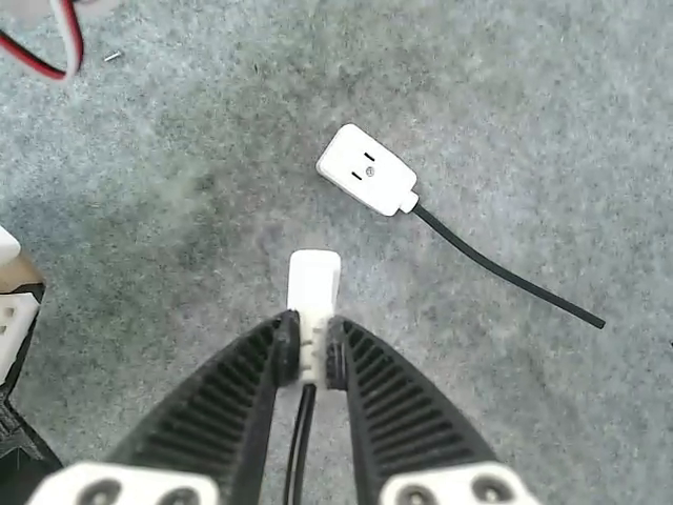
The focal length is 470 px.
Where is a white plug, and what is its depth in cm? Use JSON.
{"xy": [353, 162], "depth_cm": 26.0}
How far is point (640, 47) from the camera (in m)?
0.292
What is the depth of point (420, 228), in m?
0.278
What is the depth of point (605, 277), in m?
0.294
